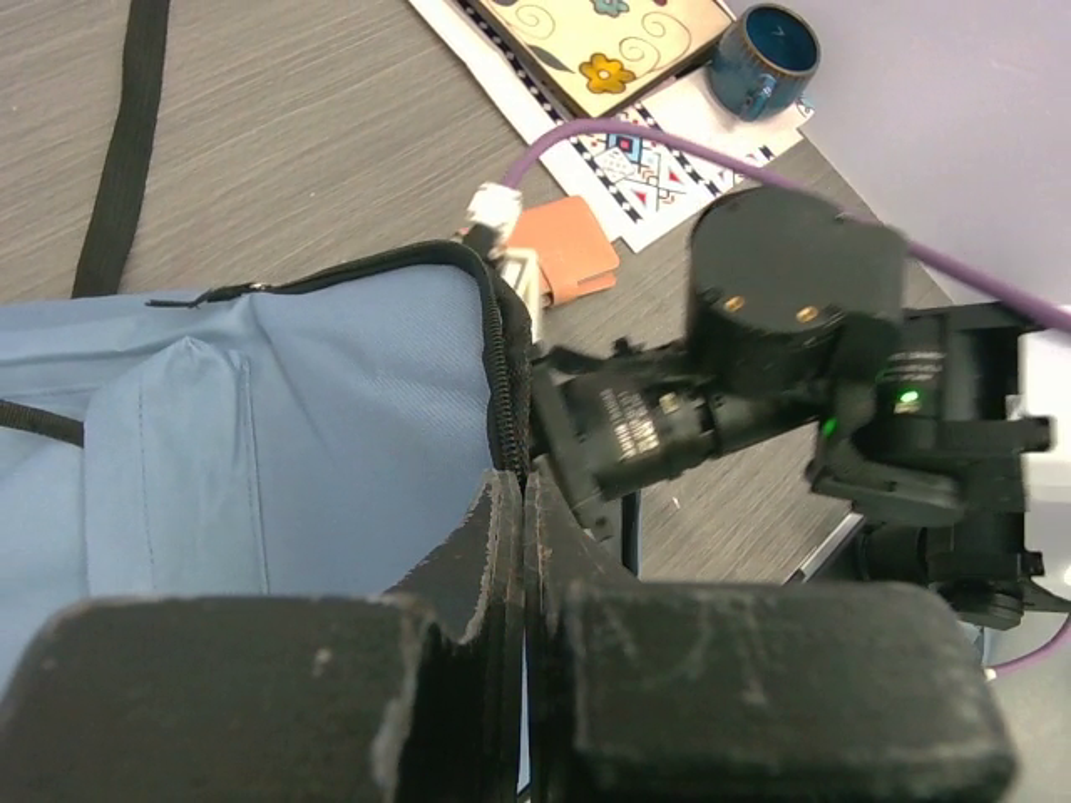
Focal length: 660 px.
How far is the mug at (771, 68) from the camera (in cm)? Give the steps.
Actual span ≈ 8.5 cm
Edges: (720, 39), (804, 87)
Span in the image = √((804 - 720)² + (87 - 39)²) = 97 px
Distance from the camera = focal length · actual span / span in the image = 660 · 8.5 / 97 = 57.8 cm
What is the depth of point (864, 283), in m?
0.197
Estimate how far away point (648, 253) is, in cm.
53.1
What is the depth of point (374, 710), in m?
0.030
